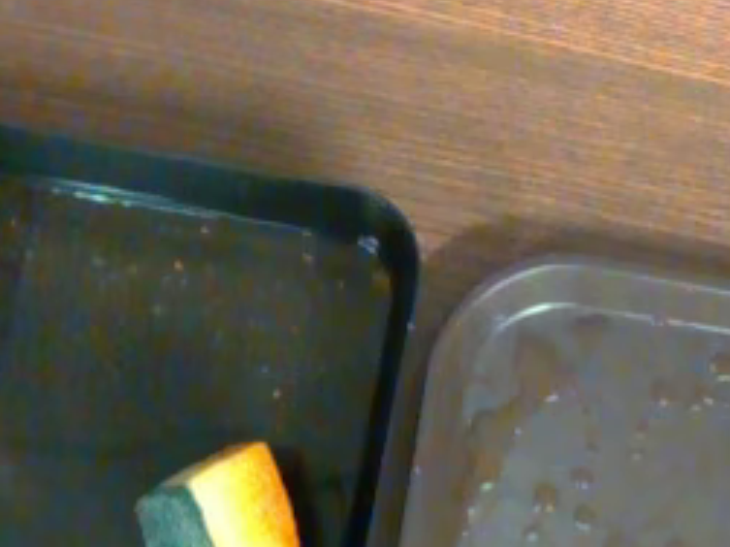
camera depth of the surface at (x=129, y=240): 34 centimetres.
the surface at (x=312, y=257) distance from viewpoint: 33 centimetres.
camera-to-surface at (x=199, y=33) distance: 36 centimetres.
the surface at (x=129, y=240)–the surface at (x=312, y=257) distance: 6 centimetres.
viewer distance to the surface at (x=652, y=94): 34 centimetres.
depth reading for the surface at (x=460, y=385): 32 centimetres.
